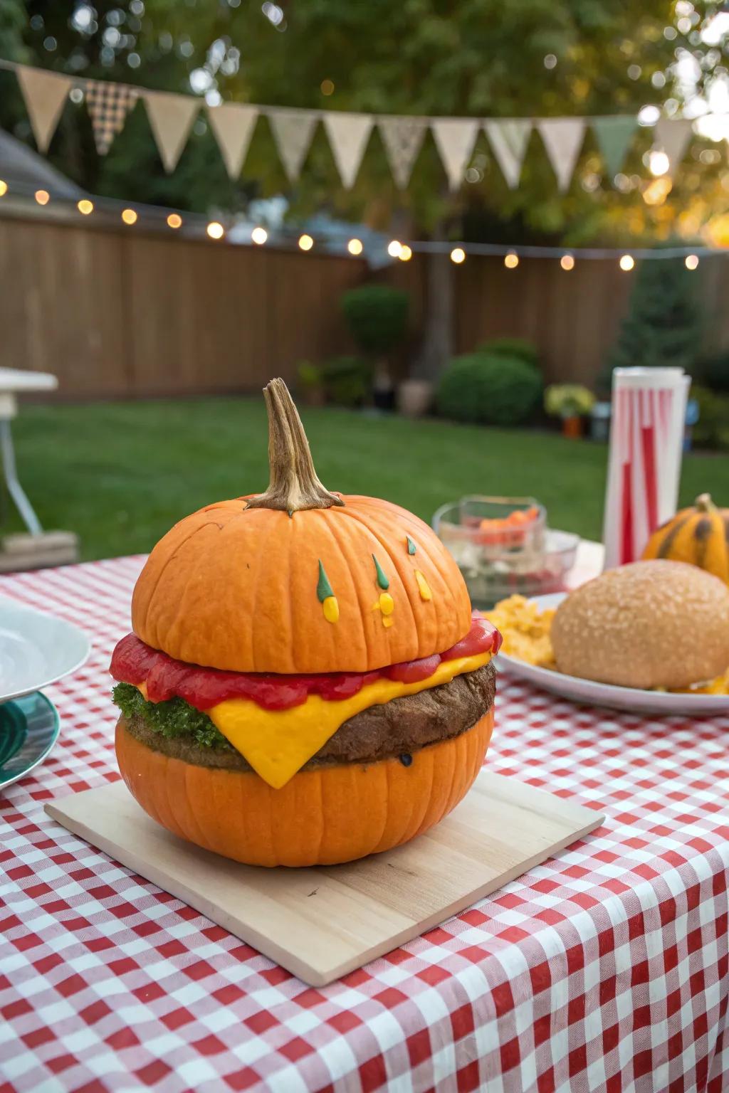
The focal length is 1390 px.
What's the camera's distance to the red and white striped container located at x=644, y=456?
1. 347.4 cm
2. 131.9 cm
3. 214.1 cm
4. 81.3 cm
2
camera to the glass bowl located at x=505, y=548 longer than camera to the brown burger patty located at x=364, y=726?
1. Yes
2. No
1
How far does the glass bowl located at x=505, y=548 sit from the yellow cheese slice located at x=312, y=720?
1. 53.8 cm
2. 76.5 cm
3. 108.8 cm
1
i need the depth for the pumpkin burger located at x=300, y=671
1. 169.8 cm
2. 78.8 cm
2
